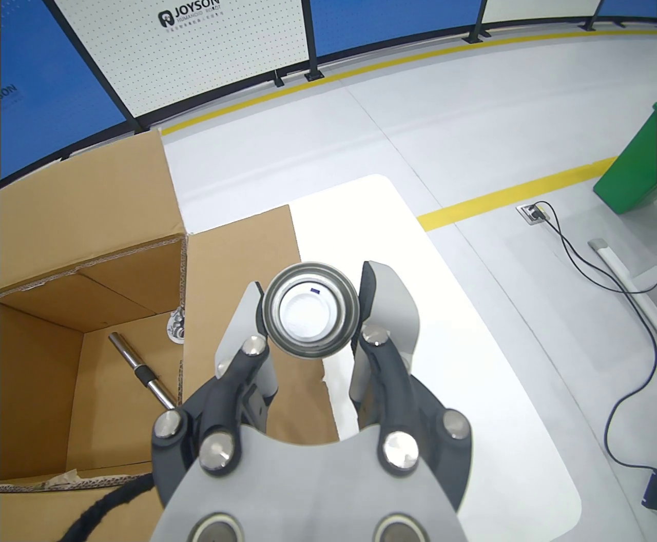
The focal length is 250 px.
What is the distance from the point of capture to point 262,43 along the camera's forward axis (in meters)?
1.679

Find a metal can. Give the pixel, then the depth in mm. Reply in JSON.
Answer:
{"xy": [309, 316], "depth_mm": 98}

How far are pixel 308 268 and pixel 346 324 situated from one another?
2.7cm

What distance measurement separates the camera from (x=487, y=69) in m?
1.783

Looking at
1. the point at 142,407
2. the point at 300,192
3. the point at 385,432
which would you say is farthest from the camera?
the point at 300,192

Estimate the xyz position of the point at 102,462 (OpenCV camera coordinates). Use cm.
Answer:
(-29.1, 25.3, 31.5)

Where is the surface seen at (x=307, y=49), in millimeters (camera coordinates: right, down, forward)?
(-92, -1735, 1788)

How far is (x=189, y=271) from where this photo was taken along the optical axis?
26.0 centimetres

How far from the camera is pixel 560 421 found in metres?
0.753

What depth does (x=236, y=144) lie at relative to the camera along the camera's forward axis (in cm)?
165.5

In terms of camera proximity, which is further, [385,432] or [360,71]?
[360,71]

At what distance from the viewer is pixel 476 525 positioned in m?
0.241

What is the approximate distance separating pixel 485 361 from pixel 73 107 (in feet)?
9.022

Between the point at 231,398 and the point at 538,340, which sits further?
the point at 538,340

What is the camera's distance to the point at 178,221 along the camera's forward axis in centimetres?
27.2

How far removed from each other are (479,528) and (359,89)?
2.273 metres

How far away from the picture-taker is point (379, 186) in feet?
1.553

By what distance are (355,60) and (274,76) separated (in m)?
0.710

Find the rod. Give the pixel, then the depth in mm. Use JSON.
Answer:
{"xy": [140, 376], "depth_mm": 350}
